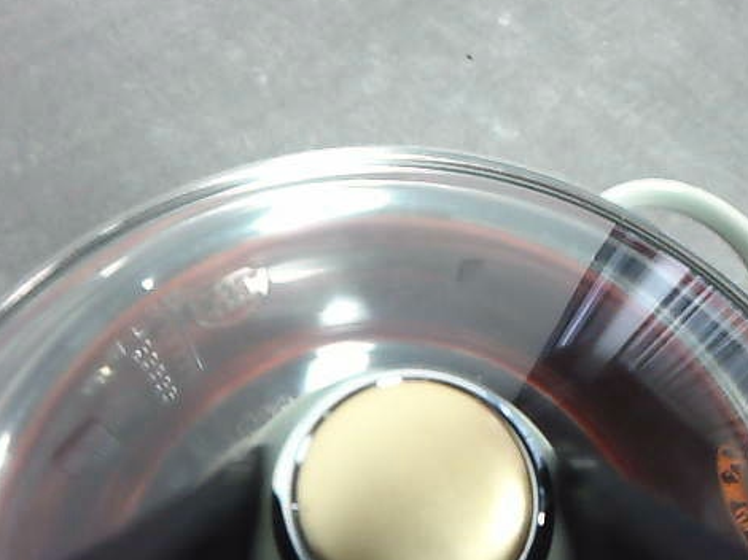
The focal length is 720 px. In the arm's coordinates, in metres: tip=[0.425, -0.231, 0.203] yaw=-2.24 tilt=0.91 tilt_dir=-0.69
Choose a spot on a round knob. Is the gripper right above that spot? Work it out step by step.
Round knob: pixel (416, 478)
Spot straight below the gripper: (410, 466)
Offset right in the image ~ 0.001 m
Offset up in the image ~ -0.004 m
Image right, in the arm's axes = (cos(yaw), sin(yaw)) = (cos(-2.24), sin(-2.24)) = (-0.620, -0.784)
Image up, in the arm's axes = (-sin(yaw), cos(yaw)) = (0.784, -0.620)
Move = offset right * image right + offset up * image up = 0.001 * (-0.620, -0.784) + (-0.004) * (0.784, -0.620) = (-0.004, 0.002) m
New position = tip + move = (0.425, -0.231) + (-0.004, 0.002) = (0.421, -0.229) m
Length of the move = sqrt((-0.004)**2 + 0.002**2) = 0.004 m
Lined up (within 0.02 m)? 0.004 < 0.02, so yes
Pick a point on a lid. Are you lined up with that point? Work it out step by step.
Lid: pixel (416, 326)
Spot straight below the gripper: (410, 466)
Offset right in the image ~ 0.003 m
Offset up in the image ~ 0.070 m
Image right, in the arm's axes = (cos(yaw), sin(yaw)) = (cos(-2.24), sin(-2.24)) = (-0.620, -0.784)
Image up, in the arm's axes = (-sin(yaw), cos(yaw)) = (0.784, -0.620)
Move = offset right * image right + offset up * image up = 0.003 * (-0.620, -0.784) + 0.070 * (0.784, -0.620) = (0.053, -0.046) m
New position = tip + move = (0.425, -0.231) + (0.053, -0.046) = (0.478, -0.277) m
Length of the move = sqrt(0.053**2 + (-0.046)**2) = 0.070 m
Lined up (within 0.02 m)? 0.070 >= 0.02, so no
